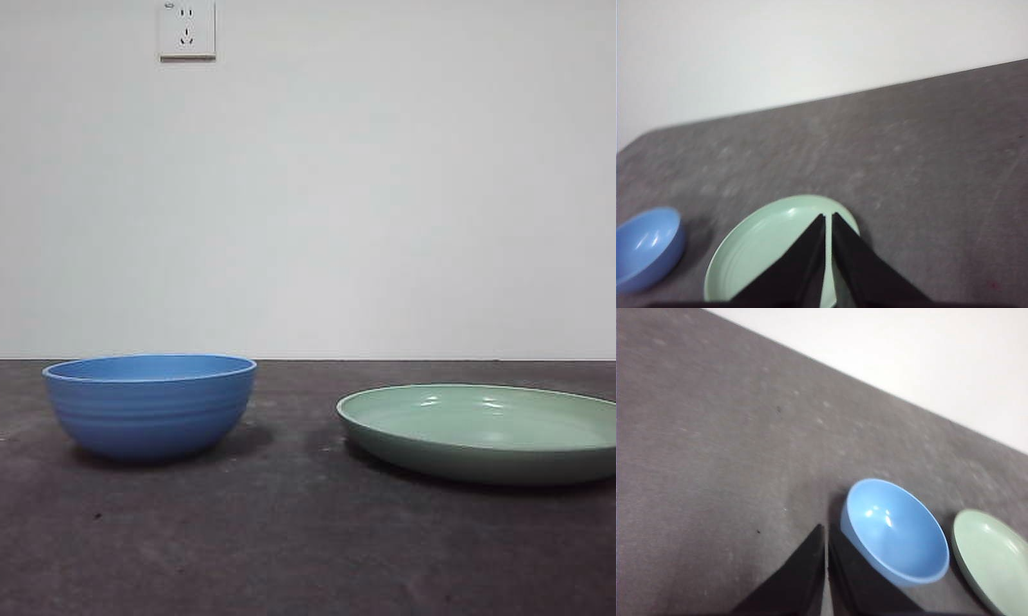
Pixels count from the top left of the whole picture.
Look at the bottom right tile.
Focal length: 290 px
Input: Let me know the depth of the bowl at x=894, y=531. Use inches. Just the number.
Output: 15.1
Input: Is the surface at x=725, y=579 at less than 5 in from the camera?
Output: Nope.
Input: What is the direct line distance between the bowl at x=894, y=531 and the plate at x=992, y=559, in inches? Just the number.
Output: 7.9
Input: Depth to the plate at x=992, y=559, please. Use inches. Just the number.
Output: 18.2
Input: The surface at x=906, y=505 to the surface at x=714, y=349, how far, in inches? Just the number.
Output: 16.8
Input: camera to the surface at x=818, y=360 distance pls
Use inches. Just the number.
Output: 27.8
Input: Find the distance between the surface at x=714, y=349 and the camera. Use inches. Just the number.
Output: 20.7
